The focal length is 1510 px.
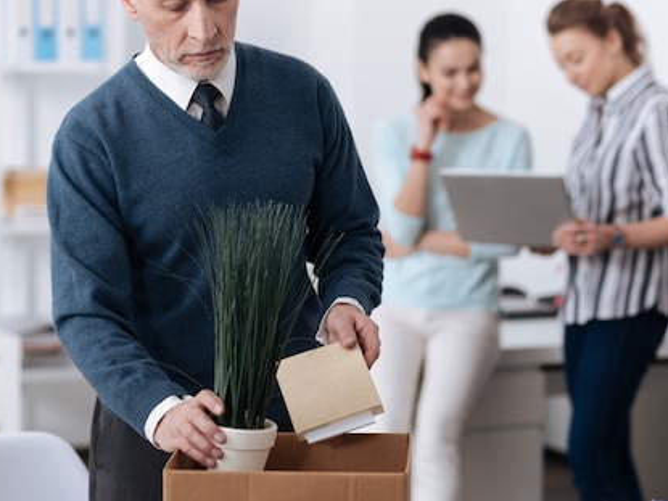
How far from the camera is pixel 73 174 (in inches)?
74.6

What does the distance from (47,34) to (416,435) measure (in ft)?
6.32

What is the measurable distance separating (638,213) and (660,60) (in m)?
1.59

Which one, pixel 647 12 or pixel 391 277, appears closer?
pixel 391 277

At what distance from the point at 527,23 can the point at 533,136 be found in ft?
1.50

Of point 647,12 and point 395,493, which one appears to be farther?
point 647,12

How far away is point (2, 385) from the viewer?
11.9 feet

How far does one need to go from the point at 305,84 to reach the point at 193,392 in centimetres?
44

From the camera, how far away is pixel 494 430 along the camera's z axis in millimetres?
4077

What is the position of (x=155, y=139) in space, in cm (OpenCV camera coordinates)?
(-23, -14, 193)

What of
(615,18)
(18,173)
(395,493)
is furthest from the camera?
(18,173)

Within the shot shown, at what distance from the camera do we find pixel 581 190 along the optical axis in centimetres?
379

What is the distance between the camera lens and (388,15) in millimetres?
5779

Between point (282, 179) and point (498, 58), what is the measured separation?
13.8 feet

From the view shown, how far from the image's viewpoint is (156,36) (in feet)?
6.22

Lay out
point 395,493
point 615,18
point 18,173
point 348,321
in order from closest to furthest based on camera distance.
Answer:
point 395,493 → point 348,321 → point 615,18 → point 18,173

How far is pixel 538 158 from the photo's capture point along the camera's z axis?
5.83m

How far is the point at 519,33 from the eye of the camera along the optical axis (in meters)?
6.00

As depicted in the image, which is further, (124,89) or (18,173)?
(18,173)

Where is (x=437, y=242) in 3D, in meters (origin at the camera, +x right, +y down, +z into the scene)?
(0.26, -0.02, 3.85)

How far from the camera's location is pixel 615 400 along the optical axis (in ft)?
12.1

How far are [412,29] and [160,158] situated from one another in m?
4.00

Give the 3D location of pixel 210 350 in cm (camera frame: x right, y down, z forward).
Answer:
(-16, 13, 196)
